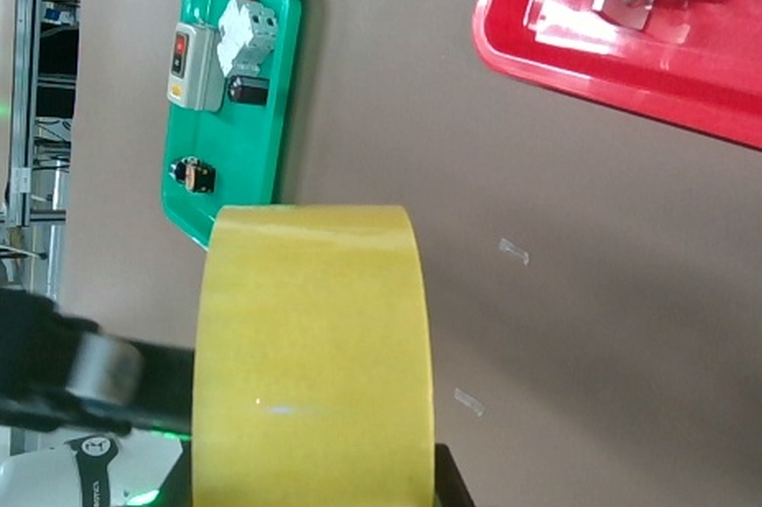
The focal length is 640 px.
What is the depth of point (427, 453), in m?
0.126
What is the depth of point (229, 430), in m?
0.123
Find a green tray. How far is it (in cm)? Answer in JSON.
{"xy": [236, 139], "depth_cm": 76.4}
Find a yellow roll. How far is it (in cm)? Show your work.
Position in the image: (313, 366)
Endpoints: (195, 415), (432, 415)
Span in the image = 432 - 195 = 237 px
Physical span ≈ 4.7 cm
Depth = focal length * physical span / span in the image = 640 * 4.7 / 237 = 12.7 cm
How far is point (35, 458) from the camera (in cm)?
83.1
